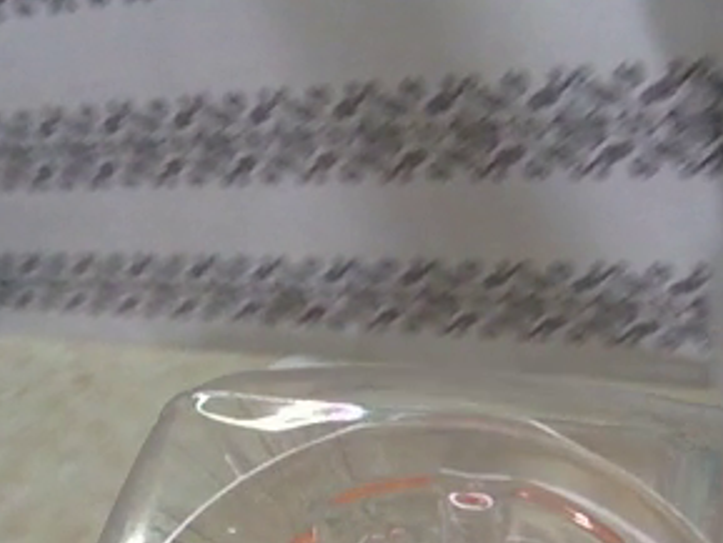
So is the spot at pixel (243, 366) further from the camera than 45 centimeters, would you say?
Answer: yep
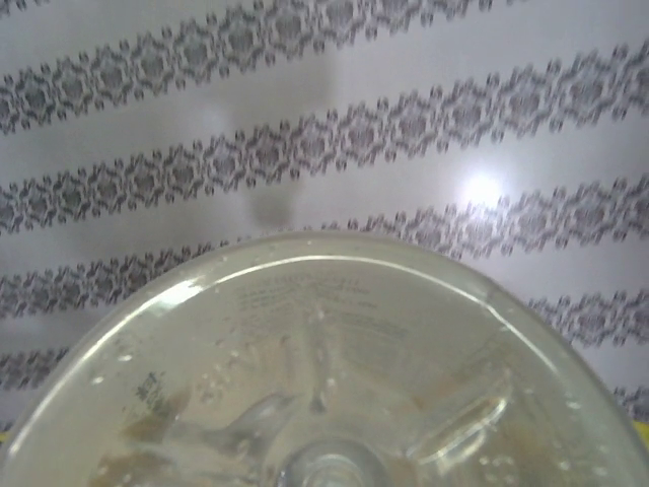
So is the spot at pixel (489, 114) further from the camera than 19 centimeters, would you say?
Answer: yep
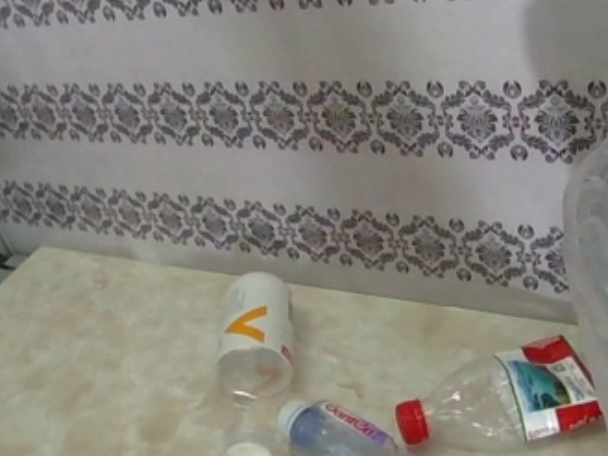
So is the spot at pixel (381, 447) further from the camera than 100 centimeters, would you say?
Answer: nope
